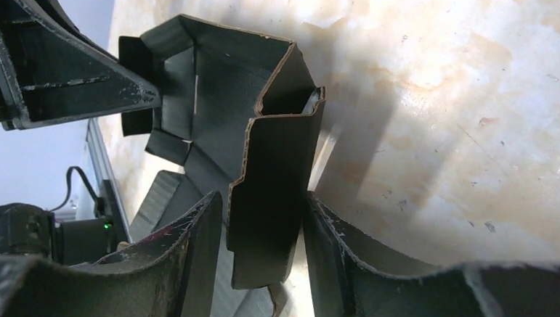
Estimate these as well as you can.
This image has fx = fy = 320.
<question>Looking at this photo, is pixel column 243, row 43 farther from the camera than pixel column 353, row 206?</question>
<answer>Yes.</answer>
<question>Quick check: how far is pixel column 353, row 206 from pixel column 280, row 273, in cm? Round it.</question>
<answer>5</answer>
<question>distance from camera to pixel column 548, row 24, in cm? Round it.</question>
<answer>9</answer>
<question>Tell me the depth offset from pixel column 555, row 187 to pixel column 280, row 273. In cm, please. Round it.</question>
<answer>6</answer>
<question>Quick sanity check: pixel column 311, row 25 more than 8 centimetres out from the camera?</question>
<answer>Yes.</answer>
